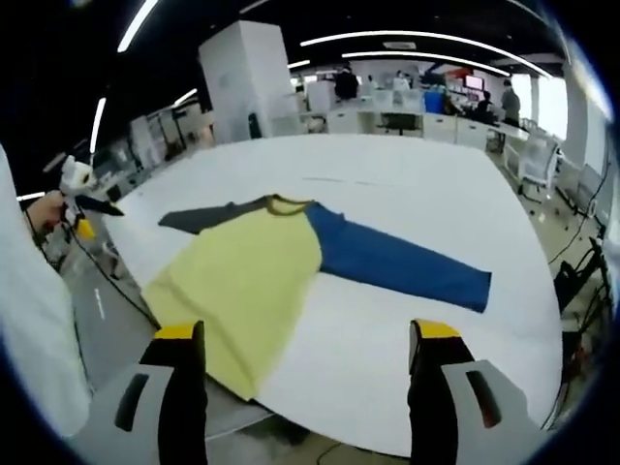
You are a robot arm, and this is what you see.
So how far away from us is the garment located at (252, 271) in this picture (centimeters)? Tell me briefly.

Depth: 37 cm.

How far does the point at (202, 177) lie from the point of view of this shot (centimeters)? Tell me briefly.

Roughly 93 cm.

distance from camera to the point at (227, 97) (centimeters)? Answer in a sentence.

It's roughly 258 cm from the lens.

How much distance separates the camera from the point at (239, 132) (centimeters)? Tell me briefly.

Roughly 290 cm from the viewpoint.

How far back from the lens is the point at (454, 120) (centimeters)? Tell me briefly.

Roughly 152 cm from the viewpoint.

